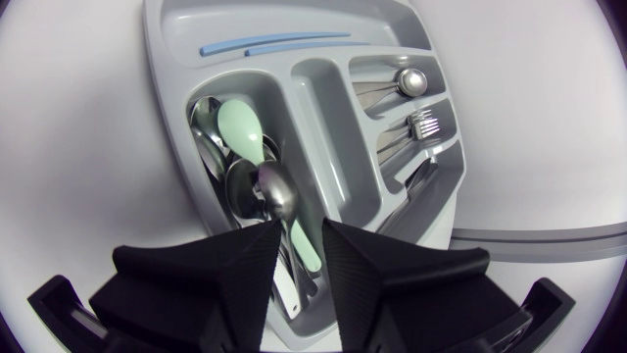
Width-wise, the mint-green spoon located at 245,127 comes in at 2.5 cm.
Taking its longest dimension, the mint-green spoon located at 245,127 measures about 4.3 cm.
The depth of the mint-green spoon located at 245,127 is 13.0 cm.
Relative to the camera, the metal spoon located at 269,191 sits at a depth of 13.2 cm.
